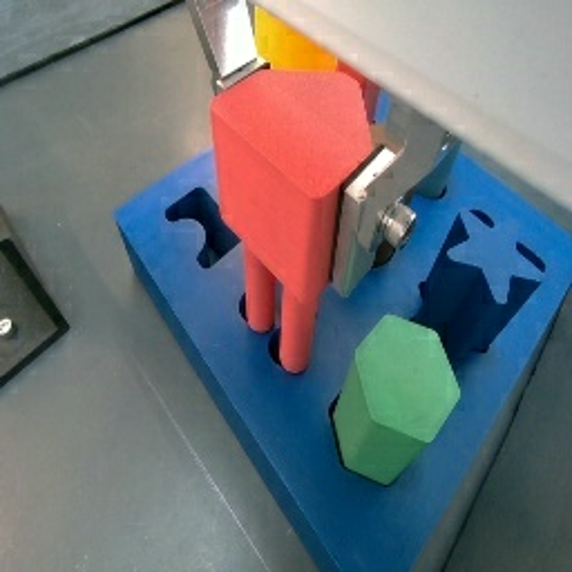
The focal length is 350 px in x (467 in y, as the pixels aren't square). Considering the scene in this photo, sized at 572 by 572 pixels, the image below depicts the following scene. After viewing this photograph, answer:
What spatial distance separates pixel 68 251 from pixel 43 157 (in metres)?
0.10

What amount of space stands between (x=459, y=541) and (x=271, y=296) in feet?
0.47

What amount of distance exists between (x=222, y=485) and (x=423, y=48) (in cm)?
19.9

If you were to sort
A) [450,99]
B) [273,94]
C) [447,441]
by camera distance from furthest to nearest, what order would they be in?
[447,441] → [273,94] → [450,99]

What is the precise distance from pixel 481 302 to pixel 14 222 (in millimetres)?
351

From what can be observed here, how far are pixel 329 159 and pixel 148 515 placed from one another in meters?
0.18

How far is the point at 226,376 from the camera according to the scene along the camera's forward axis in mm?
186

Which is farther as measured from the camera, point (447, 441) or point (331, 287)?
point (331, 287)

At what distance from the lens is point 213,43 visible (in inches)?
4.90

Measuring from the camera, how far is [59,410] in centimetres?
22.6

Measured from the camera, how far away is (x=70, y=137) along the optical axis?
346 millimetres

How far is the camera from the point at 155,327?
0.836ft

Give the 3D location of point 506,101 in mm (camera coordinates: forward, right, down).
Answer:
(61, 40, -24)

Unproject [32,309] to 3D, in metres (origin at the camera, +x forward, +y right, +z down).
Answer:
(0.250, -0.179, 0.013)

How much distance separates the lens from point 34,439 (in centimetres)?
21.7

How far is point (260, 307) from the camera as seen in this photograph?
0.18 metres

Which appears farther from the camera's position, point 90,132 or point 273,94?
point 90,132

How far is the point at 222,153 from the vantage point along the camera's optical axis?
127mm

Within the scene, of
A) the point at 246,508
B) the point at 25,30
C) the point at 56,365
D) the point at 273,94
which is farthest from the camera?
the point at 25,30

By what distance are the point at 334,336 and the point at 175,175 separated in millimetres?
144

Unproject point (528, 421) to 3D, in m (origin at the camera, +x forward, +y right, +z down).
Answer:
(0.217, 0.157, 0.064)

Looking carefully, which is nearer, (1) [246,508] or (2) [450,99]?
(2) [450,99]

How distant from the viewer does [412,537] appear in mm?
155
